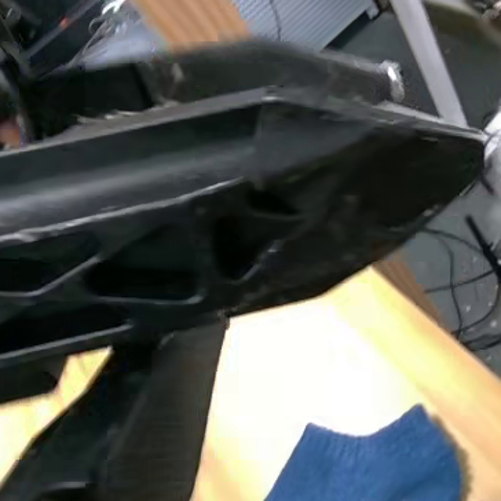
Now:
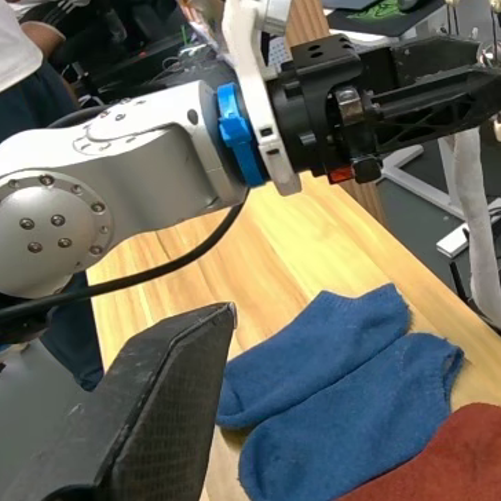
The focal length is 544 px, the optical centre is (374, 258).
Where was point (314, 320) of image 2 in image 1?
[306, 485]
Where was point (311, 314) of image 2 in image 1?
[299, 473]
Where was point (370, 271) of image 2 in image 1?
[377, 369]
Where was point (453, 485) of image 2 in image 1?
out of view
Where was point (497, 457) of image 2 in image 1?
out of view
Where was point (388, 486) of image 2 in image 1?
out of view
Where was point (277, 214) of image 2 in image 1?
hidden
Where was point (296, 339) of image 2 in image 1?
out of view
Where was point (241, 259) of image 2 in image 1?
hidden
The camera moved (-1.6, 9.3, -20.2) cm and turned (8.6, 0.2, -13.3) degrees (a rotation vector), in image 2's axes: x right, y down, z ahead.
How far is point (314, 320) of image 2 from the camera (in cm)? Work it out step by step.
In image 1: (306, 485)
Lens distortion: small
With the camera's turn undone = (306, 485) rotated by (-8.6, -0.2, 13.3) degrees = (235, 563)
Parallax in y = 563 - 320 = 243 px
Pixels from centre = 563 - 258 = 305 px
Depth = (focal length * move down - pixels from centre * move ahead) / parallax = (544 * 9.3 - 305 * (-20.2)) / 243 = (5059.2 - (-6161)) / 243 = 11220.2 / 243 = 46.2 cm
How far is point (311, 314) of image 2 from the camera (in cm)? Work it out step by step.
In image 1: (299, 473)
Lens distortion: small
With the camera's turn undone = (299, 473) rotated by (-8.6, -0.2, 13.3) degrees = (231, 548)
Parallax in y = 548 - 314 = 234 px
Pixels from centre = 548 - 258 = 290 px
Depth = (focal length * move down - pixels from centre * move ahead) / parallax = (544 * 9.3 - 290 * (-20.2)) / 234 = (5059.2 - (-5858)) / 234 = 10917.2 / 234 = 46.7 cm
